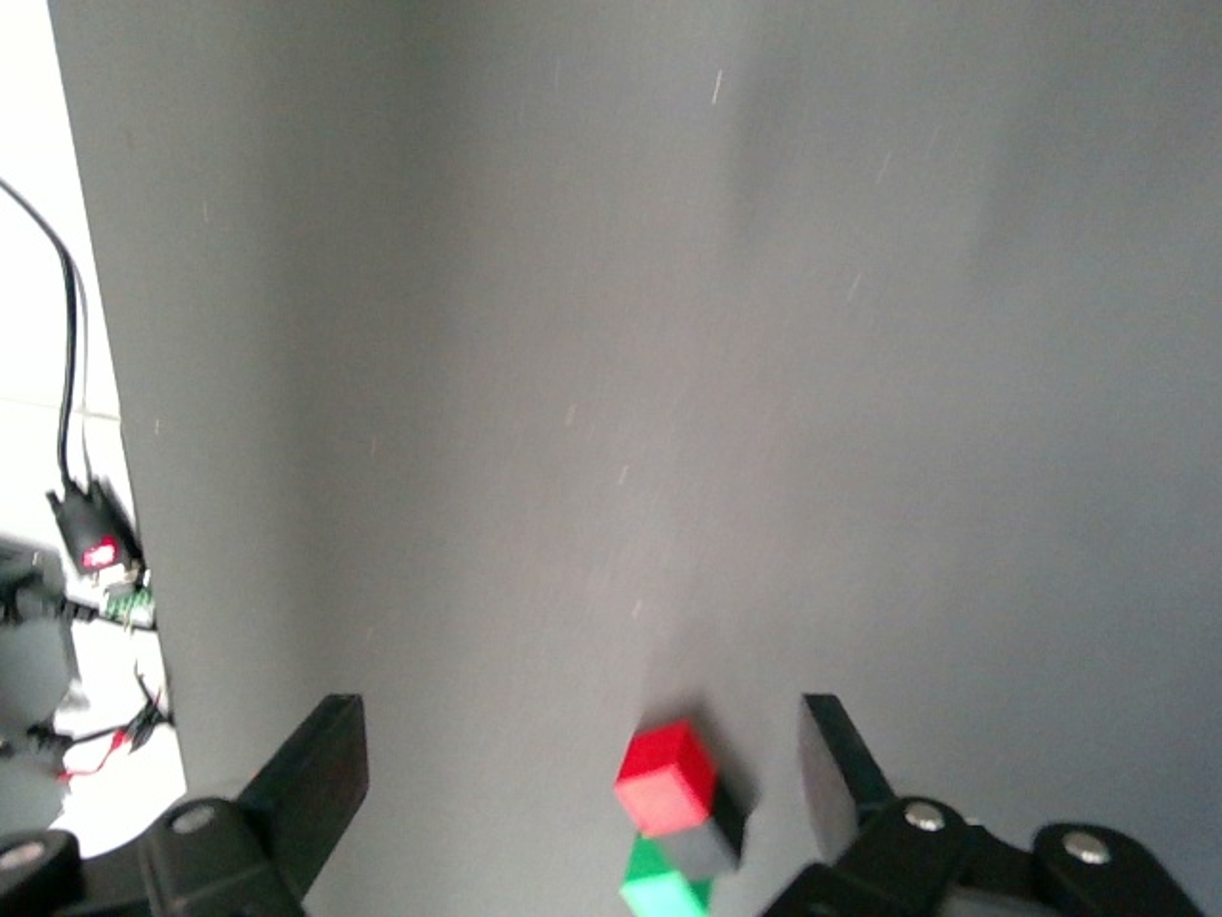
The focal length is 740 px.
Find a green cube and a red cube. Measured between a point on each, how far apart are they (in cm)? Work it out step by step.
Green cube: pixel (655, 889), depth ~ 37.7 cm
Red cube: pixel (669, 774), depth ~ 35.1 cm
Difference across the image ~ 7.1 cm
Depth difference = 37.7 - 35.1 = 2.6 cm
Straight-line distance = sqrt(difference across the image**2 + depth difference**2) = sqrt(7.1**2 + 2.6**2) = 7.6 cm
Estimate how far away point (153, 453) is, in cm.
40.6
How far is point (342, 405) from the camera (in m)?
0.365
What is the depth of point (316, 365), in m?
0.361
